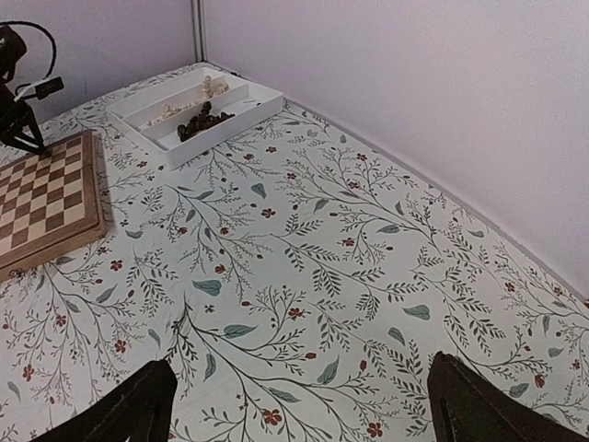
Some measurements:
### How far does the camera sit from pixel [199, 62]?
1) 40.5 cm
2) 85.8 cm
2

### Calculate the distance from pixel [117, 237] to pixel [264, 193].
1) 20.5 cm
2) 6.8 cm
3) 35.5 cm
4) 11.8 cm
1

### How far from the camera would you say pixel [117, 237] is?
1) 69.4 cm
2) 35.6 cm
2

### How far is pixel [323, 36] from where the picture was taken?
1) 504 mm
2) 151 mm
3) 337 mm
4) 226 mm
1

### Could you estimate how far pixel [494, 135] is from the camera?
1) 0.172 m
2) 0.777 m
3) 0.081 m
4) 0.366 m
4

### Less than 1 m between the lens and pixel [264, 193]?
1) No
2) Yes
2

